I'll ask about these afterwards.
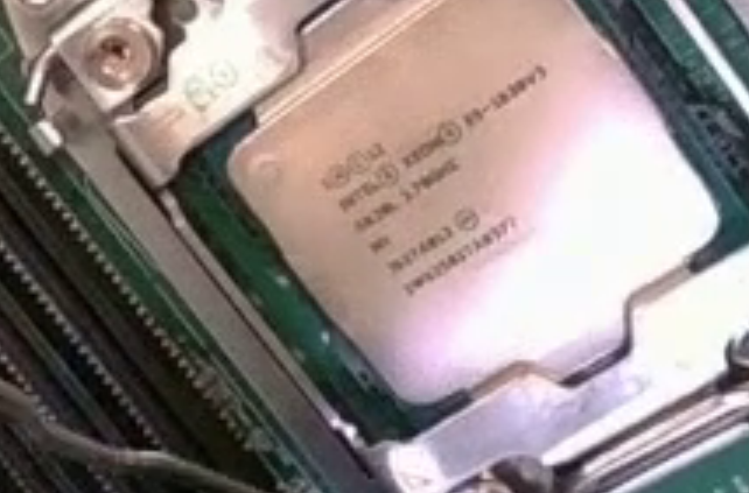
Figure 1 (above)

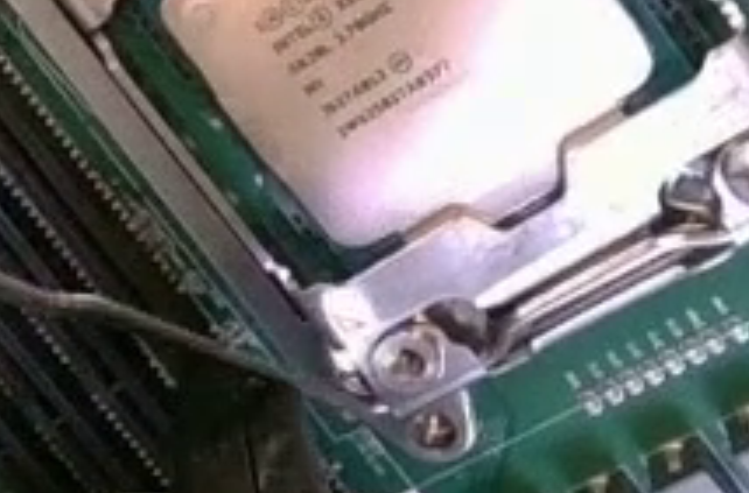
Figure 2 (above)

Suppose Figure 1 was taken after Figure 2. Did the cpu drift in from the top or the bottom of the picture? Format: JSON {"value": "the top"}
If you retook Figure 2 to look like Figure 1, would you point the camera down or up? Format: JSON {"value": "up"}
